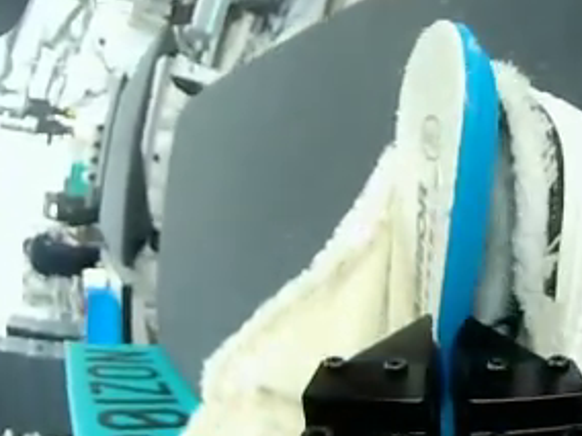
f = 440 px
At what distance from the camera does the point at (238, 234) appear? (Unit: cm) Looks like 38.7cm.
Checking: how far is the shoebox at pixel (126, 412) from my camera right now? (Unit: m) Looks like 0.398m.
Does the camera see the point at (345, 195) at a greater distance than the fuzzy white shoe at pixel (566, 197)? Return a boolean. True
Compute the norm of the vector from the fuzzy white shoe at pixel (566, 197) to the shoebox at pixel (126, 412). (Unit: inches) Roughly 17.5in in a straight line.
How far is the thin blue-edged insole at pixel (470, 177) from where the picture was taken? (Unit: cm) Looks like 9.3cm.
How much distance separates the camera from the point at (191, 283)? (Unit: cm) The depth is 50.4cm.
